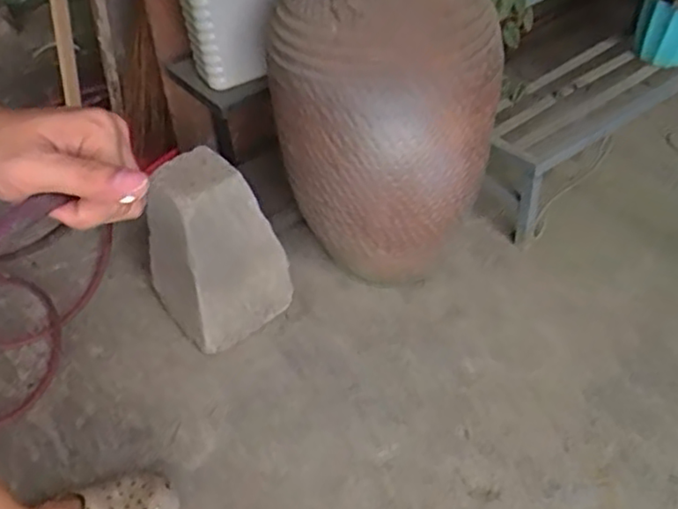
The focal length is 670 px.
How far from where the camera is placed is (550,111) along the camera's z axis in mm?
1420

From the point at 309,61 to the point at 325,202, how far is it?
0.256 m

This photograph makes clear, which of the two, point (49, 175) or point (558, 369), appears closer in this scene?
point (49, 175)

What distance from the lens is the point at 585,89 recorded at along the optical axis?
1455 millimetres

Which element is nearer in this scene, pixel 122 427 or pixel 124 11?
pixel 122 427

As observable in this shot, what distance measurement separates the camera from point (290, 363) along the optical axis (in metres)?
1.189

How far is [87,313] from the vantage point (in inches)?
49.06

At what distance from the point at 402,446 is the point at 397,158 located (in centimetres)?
44.9

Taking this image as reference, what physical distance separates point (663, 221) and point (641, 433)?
54.0 cm

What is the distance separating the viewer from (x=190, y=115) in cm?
150.2

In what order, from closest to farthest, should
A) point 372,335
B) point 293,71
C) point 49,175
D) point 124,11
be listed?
point 49,175 < point 293,71 < point 372,335 < point 124,11

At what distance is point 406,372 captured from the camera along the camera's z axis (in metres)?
1.151

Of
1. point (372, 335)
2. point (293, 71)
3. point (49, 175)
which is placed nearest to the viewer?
point (49, 175)

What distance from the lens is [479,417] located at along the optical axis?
109.3 centimetres

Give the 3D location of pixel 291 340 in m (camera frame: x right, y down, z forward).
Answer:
(-0.087, 0.155, 1.219)

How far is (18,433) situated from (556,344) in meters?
0.923

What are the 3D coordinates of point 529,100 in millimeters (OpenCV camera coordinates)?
(400, -322, 1412)

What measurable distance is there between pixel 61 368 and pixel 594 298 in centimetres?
98.0

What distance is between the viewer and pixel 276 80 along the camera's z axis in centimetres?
100.6

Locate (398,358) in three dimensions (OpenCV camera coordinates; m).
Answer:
(0.103, 0.181, 1.169)

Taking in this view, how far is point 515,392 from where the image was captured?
3.678 ft

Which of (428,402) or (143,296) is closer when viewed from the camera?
(428,402)

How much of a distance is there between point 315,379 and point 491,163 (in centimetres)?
52.5
